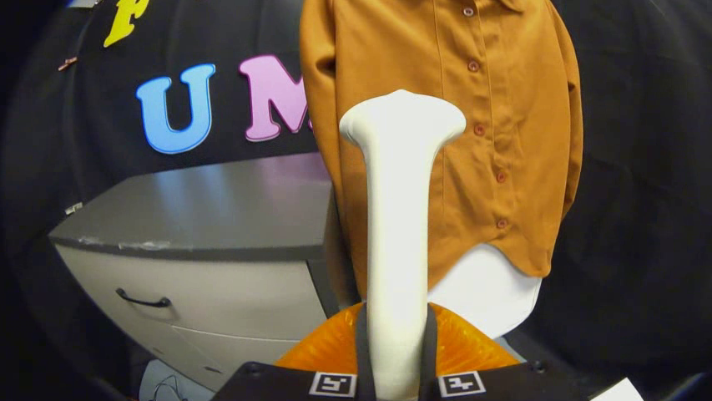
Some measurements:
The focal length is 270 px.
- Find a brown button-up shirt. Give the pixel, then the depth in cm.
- 513,108, 32.7 centimetres
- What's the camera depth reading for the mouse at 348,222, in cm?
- I can't see the mouse here.
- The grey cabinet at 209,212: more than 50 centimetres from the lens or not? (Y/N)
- N.
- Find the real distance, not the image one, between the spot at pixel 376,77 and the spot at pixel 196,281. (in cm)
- The distance of the spot at pixel 376,77 from the spot at pixel 196,281 is about 34.2 centimetres.
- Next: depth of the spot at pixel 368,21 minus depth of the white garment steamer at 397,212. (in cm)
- The extra depth of the spot at pixel 368,21 over the white garment steamer at 397,212 is 15.4 centimetres.
